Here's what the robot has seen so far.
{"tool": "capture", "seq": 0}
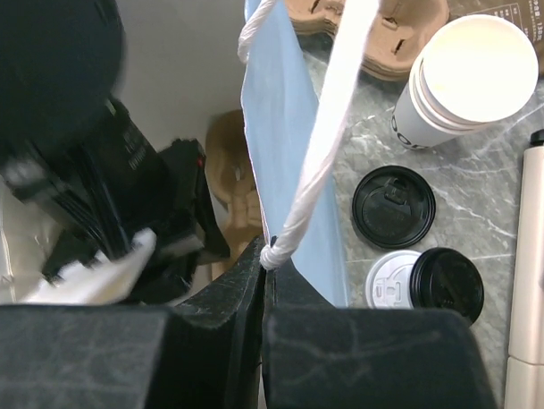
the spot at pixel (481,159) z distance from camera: 40.2 centimetres.
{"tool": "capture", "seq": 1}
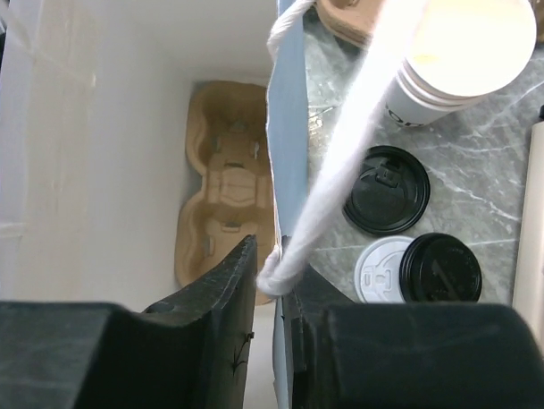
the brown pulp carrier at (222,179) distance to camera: 34.4 centimetres.
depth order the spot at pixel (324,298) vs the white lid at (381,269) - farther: The white lid at (381,269).
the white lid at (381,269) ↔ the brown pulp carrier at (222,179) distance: 18.3 centimetres.
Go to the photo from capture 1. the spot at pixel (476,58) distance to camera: 23.7 centimetres.
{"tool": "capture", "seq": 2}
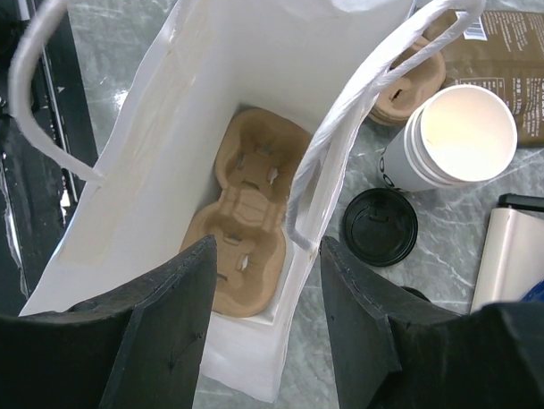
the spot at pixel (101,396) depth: 6.3 centimetres.
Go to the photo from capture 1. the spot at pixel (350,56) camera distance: 38.6 centimetres.
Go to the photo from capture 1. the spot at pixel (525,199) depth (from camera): 34.8 centimetres.
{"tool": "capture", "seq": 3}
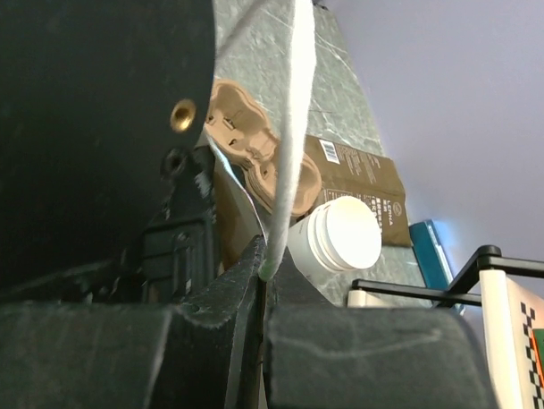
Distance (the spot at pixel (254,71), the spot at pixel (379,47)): 31.7 centimetres.
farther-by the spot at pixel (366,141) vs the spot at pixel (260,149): 26.1 centimetres.
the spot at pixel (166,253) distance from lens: 13.7 centimetres.
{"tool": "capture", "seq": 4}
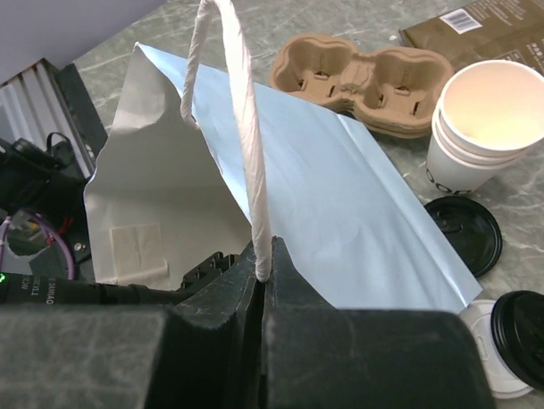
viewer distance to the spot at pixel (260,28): 55.5 centimetres.
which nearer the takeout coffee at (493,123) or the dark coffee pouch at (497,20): The takeout coffee.
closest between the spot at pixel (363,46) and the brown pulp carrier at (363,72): The brown pulp carrier at (363,72).
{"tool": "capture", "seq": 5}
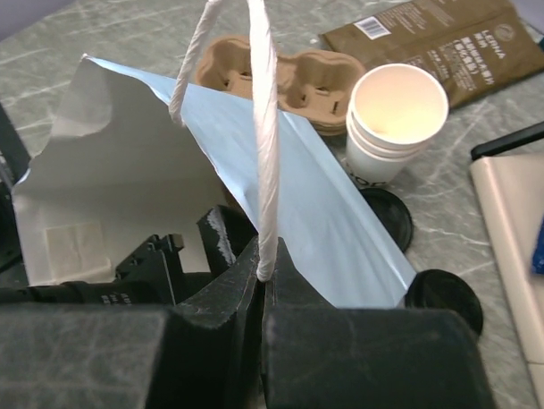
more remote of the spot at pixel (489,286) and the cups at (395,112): The spot at pixel (489,286).
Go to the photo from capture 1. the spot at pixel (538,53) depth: 36.2 centimetres.
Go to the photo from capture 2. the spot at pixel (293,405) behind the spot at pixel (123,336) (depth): 33.4 centimetres.
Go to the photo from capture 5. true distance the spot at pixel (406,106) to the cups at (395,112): 1.3 centimetres.
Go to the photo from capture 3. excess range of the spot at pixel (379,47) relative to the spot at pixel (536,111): 20.3 centimetres.
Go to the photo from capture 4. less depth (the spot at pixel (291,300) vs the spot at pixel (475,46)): The spot at pixel (291,300).
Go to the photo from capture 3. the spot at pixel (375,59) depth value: 76.6 centimetres.
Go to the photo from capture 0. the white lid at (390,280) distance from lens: 37.3 centimetres.
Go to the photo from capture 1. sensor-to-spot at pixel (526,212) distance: 34.5 centimetres.
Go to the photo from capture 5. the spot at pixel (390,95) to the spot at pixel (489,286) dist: 25.2 centimetres.
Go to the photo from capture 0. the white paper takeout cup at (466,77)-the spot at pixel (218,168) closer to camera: The white paper takeout cup at (466,77).
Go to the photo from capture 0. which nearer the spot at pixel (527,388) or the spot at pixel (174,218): The spot at pixel (174,218).
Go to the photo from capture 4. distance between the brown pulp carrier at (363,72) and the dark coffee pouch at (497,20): 20.0 centimetres.
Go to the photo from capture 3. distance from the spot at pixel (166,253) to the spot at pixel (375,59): 76.4 centimetres.
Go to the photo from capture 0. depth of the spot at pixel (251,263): 11.0 centimetres.
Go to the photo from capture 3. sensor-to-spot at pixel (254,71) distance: 61.4 centimetres.
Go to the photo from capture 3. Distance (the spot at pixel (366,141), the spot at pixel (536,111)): 29.5 centimetres.
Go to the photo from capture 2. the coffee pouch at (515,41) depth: 44.1 centimetres.
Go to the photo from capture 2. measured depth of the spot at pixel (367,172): 43.8 centimetres.
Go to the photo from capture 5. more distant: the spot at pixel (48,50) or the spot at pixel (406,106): The spot at pixel (48,50).
